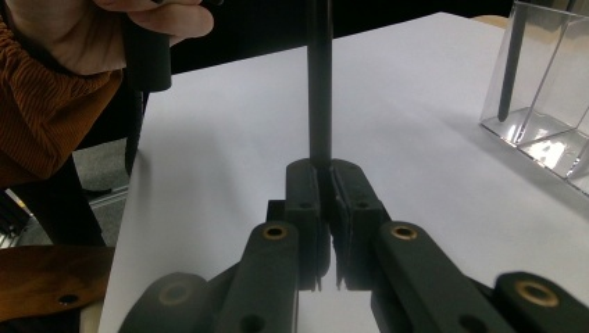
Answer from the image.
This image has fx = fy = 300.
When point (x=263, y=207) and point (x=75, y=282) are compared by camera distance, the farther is point (x=75, y=282).
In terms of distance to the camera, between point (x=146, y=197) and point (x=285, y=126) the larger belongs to point (x=285, y=126).
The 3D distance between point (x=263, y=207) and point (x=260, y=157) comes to 61 millimeters.
